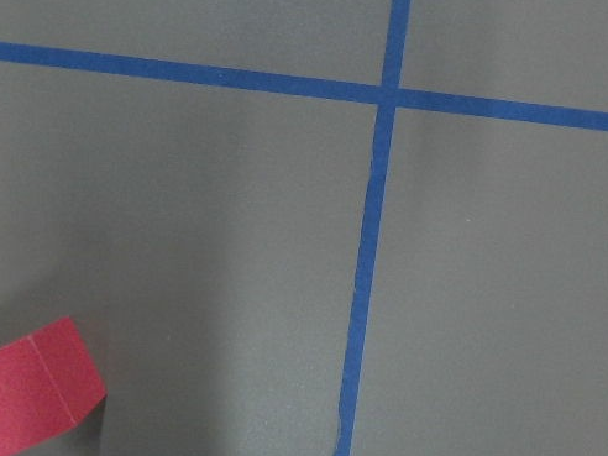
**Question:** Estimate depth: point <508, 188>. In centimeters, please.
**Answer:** ~32.7 cm

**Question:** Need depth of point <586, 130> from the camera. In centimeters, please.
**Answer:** ~32.7 cm

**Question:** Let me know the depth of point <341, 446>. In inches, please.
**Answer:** ~13.1 in

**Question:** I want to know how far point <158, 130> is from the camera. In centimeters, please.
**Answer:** ~31.8 cm

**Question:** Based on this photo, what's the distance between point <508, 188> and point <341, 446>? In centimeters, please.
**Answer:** ~17.8 cm

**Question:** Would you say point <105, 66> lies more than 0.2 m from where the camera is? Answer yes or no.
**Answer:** yes

